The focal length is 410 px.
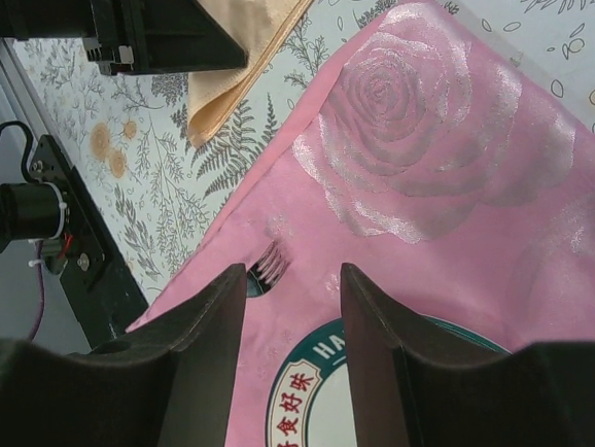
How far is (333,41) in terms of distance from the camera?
0.255 meters

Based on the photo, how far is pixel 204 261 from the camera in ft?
1.025

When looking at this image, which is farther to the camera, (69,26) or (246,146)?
(246,146)

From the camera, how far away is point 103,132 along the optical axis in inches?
16.43

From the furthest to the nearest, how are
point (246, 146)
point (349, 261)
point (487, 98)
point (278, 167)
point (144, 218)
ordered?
point (144, 218) → point (246, 146) → point (278, 167) → point (349, 261) → point (487, 98)

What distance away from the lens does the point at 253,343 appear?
0.997 feet

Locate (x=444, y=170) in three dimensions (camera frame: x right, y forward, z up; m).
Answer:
(0.075, 0.206, 0.027)

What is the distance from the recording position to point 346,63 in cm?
22.5

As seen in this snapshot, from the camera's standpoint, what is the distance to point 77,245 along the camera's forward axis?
0.451 m

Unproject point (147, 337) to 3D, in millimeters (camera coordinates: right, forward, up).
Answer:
(-30, 80, -23)

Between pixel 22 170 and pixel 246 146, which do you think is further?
pixel 22 170

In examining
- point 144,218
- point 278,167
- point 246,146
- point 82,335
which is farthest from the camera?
point 82,335

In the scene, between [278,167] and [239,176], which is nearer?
[278,167]

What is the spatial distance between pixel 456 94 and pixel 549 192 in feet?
0.200

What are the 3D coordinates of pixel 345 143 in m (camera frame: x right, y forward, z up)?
(0.029, 0.243, 0.048)

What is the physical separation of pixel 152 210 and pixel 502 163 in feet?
0.976

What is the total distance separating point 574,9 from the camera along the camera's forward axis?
0.183 meters

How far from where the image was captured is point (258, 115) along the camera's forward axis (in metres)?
0.294

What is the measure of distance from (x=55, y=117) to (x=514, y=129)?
0.498 metres

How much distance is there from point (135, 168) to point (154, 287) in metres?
0.116

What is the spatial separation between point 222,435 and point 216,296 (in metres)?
0.037

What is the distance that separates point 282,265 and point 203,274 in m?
0.072

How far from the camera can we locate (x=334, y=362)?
9.90 inches
